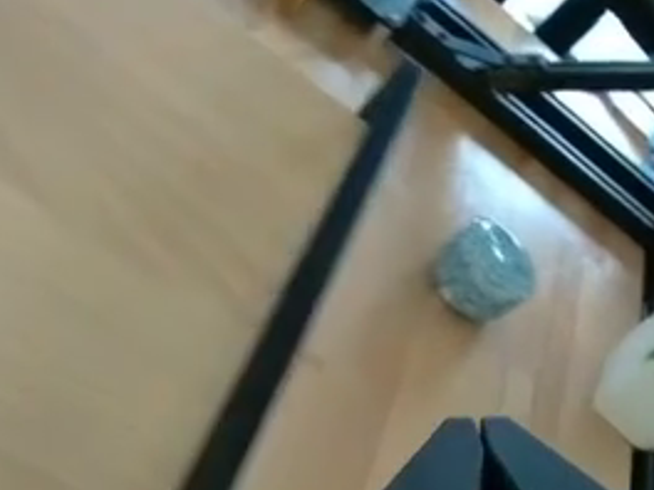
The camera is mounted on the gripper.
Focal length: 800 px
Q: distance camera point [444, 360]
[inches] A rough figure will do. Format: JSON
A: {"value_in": 19}
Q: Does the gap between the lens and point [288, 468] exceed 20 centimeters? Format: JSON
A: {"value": true}
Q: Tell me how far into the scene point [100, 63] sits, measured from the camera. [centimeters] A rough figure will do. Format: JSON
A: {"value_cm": 26}
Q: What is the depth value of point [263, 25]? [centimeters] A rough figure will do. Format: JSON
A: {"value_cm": 56}
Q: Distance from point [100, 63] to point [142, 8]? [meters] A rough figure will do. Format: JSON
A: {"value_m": 0.03}
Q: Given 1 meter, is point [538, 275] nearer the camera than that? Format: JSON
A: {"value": true}
